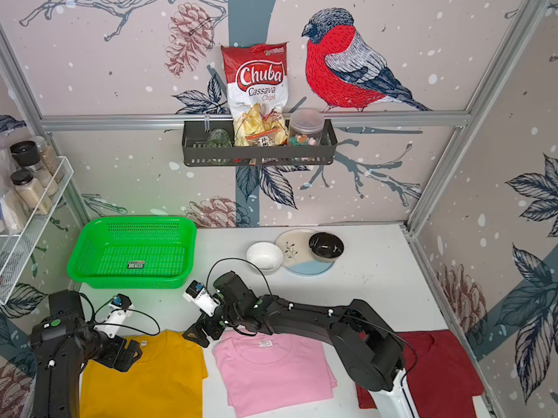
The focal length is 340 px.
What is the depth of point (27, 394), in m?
0.905
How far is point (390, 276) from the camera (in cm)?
109.5
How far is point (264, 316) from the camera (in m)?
0.698
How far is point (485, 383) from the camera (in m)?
0.922
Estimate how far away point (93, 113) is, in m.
0.942
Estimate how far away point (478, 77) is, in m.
0.890
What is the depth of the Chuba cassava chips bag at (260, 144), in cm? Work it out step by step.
Opposite edges: (234, 146), (286, 142)
Real span ≈ 14.6 cm
Span in pixels = sqrt((286 - 234)^2 + (146 - 142)^2) = 52 px
Depth = focal length * real span / span in pixels = 340 * 14.6 / 52 = 95.5 cm
